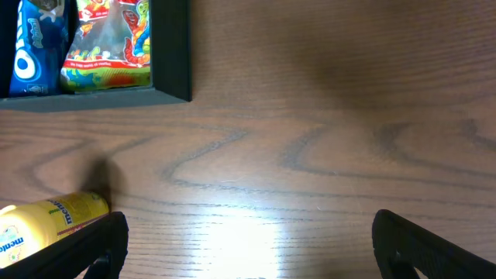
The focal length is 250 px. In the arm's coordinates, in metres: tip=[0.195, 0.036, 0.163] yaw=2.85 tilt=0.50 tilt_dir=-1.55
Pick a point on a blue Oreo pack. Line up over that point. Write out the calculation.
Blue Oreo pack: at (42, 43)
Where the gripper would land: (273, 178)
Offset right in the image ~ -0.241 m
Offset up in the image ~ 0.143 m
Image right, in the arm's axes = (cos(yaw), sin(yaw)) = (cos(2.85), sin(2.85)) = (-0.958, 0.287)
Image up, in the arm's axes = (-sin(yaw), cos(yaw)) = (-0.287, -0.958)
Move = offset right * image right + offset up * image up = -0.241 * (-0.958, 0.287) + 0.143 * (-0.287, -0.958) = (0.190, -0.206) m
Goal = tip + move = (0.195, 0.036) + (0.190, -0.206) = (0.385, -0.170) m
Distance to move = sqrt(0.190**2 + (-0.206)**2) = 0.280 m
Lined up before the move (within 0.02 m)? 0.280 >= 0.02, so no
